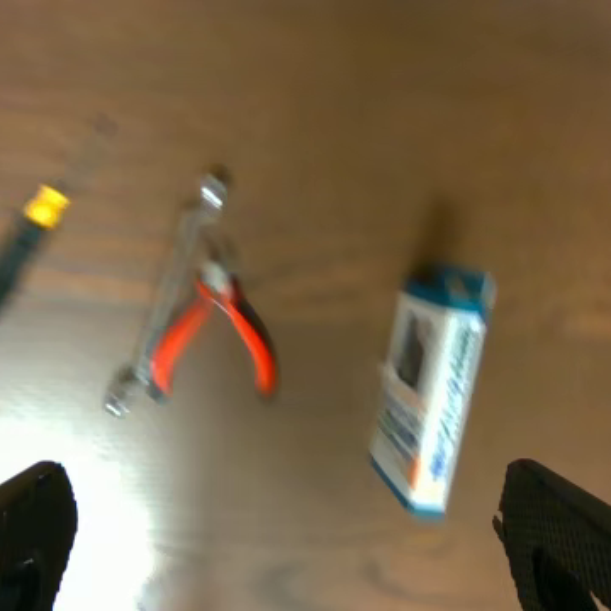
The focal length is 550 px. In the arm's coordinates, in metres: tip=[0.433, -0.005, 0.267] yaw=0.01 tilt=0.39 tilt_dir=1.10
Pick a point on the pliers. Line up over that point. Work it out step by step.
Pliers: pixel (219, 291)
Where the gripper would land: (202, 321)
Offset right in the picture ≈ 0.011 m
Offset up in the picture ≈ 0.021 m
Picture right, in the arm's axes = (cos(yaw), sin(yaw)) = (cos(0.01), sin(0.01)) = (1.000, 0.010)
Picture up, in the arm's axes = (-sin(yaw), cos(yaw)) = (-0.010, 1.000)
Move = offset right × picture right + offset up × picture up = 0.011 × (1.000, 0.010) + 0.021 × (-0.010, 1.000) = (0.011, 0.021) m
Target = tip + move = (0.433, -0.005) + (0.011, 0.021) = (0.444, 0.016) m
Distance to move = √(0.011² + 0.021²) = 0.024 m
Lined up already (within 0.02 m)? 0.024 ≥ 0.02, so no
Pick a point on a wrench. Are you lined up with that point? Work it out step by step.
Wrench: pixel (129, 382)
Where the gripper would land: (202, 321)
Offset right in the picture ≈ -0.047 m
Offset up in the picture ≈ -0.040 m
Picture right, in the arm's axes = (cos(yaw), sin(yaw)) = (cos(0.01), sin(0.01)) = (1.000, 0.010)
Picture up, in the arm's axes = (-sin(yaw), cos(yaw)) = (-0.010, 1.000)
Move = offset right × picture right + offset up × picture up = -0.047 × (1.000, 0.010) + (-0.040) × (-0.010, 1.000) = (-0.047, -0.040) m
Target = tip + move = (0.433, -0.005) + (-0.047, -0.040) = (0.386, -0.045) m
Distance to move = √((-0.047)² + (-0.040)²) = 0.062 m
Lined up (within 0.02 m)? 0.062 ≥ 0.02, so no
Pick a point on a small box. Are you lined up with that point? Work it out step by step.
Small box: pixel (445, 297)
Where the gripper would land: (202, 321)
Offset right in the picture ≈ 0.138 m
Offset up in the picture ≈ 0.019 m
Picture right, in the arm's axes = (cos(yaw), sin(yaw)) = (cos(0.01), sin(0.01)) = (1.000, 0.010)
Picture up, in the arm's axes = (-sin(yaw), cos(yaw)) = (-0.010, 1.000)
Move = offset right × picture right + offset up × picture up = 0.138 × (1.000, 0.010) + 0.019 × (-0.010, 1.000) = (0.138, 0.020) m
Target = tip + move = (0.433, -0.005) + (0.138, 0.020) = (0.571, 0.015) m
Distance to move = √(0.138² + 0.020²) = 0.139 m
Lined up (within 0.02 m)? 0.139 ≥ 0.02, so no
